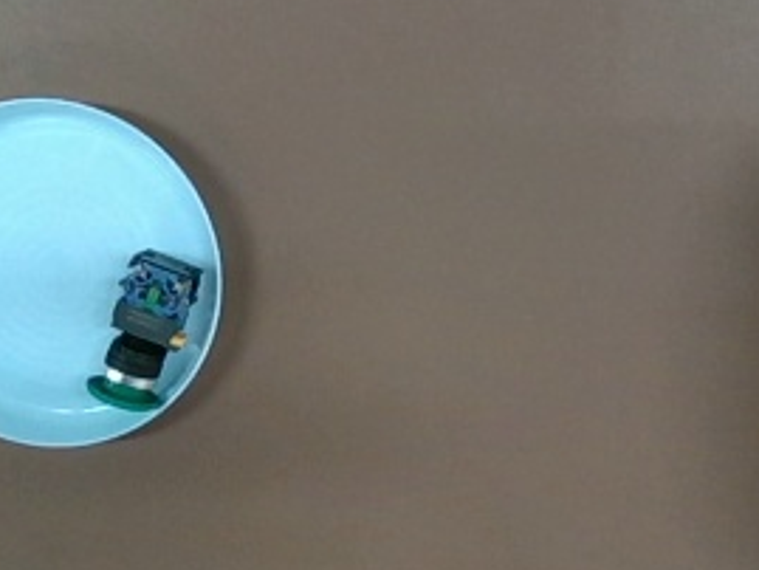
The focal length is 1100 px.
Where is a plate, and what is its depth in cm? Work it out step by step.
Position in the image: (18, 213)
Endpoints: (47, 100), (47, 447)
Size in pixels = 447 - 100 = 347 px
Actual size ≈ 18.4 cm
Depth = focal length · actual size / size in pixels = 1100 · 18.4 / 347 = 58.3 cm
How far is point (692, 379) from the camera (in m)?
0.58
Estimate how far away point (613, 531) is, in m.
0.59
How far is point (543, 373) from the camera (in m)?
0.58
